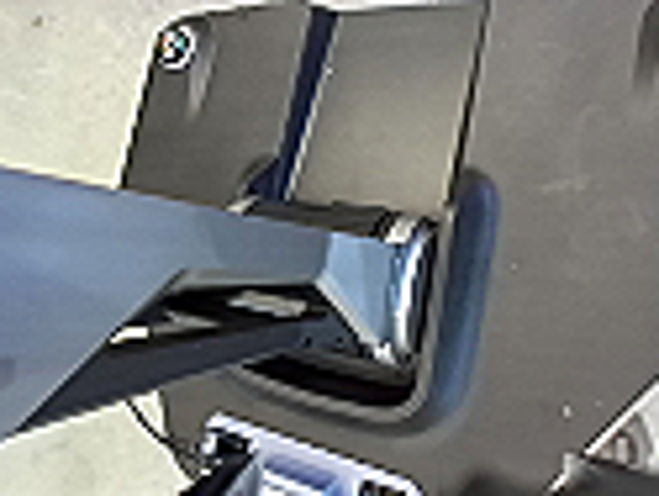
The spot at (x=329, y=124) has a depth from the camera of 528 millimeters.
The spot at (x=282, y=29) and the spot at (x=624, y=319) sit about 445 millimeters from each other.
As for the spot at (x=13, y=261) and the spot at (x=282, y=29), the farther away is the spot at (x=282, y=29).
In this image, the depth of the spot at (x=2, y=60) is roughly 1173 millimeters.
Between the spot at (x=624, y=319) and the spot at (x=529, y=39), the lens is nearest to the spot at (x=624, y=319).
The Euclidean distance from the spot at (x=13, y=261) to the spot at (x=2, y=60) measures 1335 millimeters.
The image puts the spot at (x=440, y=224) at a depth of 371 millimeters.
